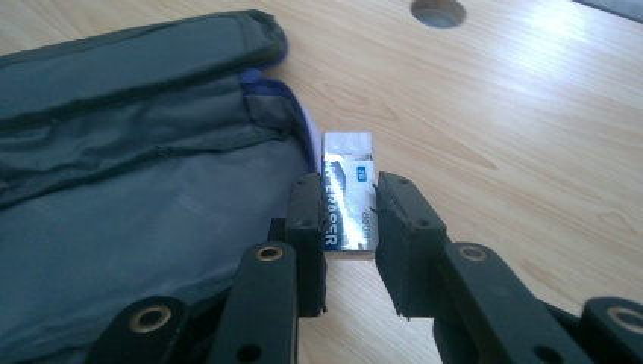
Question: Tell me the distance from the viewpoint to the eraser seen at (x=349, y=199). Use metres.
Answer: about 0.103 metres

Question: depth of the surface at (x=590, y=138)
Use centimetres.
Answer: about 22.6 centimetres

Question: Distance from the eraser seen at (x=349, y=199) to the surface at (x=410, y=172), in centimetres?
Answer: about 12.0 centimetres

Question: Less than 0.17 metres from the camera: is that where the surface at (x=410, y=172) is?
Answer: nope

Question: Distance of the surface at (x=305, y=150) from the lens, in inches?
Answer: about 8.1 inches

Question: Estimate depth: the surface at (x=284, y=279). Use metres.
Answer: about 0.063 metres

